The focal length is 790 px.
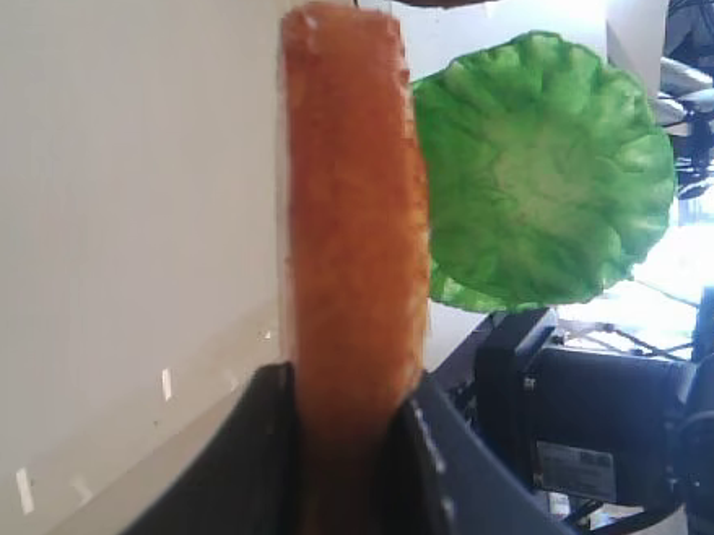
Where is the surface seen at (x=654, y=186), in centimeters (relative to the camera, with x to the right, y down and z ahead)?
(11.8, -3.3, 32.0)

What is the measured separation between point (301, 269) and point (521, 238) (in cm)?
27.2

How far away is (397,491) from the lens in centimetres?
10.2

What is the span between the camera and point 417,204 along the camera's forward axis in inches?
3.70

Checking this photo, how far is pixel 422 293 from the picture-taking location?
95 mm

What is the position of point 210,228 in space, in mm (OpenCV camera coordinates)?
(-51, -13, 274)

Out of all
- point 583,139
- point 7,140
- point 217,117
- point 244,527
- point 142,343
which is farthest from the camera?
point 583,139

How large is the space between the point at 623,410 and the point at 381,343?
0.452 m

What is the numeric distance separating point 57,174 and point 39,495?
0.089 meters

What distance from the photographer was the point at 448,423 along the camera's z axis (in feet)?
0.325

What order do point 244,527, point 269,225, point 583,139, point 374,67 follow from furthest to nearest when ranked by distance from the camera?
1. point 583,139
2. point 269,225
3. point 374,67
4. point 244,527

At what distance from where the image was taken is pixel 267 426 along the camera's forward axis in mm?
97

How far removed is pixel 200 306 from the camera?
0.896 ft

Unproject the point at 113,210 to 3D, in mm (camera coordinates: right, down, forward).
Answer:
(-73, -17, 237)

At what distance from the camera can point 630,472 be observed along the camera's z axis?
1.707ft

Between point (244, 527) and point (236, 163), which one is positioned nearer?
point (244, 527)

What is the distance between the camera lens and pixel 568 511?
56.6cm

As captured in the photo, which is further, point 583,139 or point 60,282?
point 583,139

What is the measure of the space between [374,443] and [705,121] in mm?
1705

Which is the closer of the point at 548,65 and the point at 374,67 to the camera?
the point at 374,67

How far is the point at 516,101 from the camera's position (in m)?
0.332

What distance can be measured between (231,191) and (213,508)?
0.688 feet

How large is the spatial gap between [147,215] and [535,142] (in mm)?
169
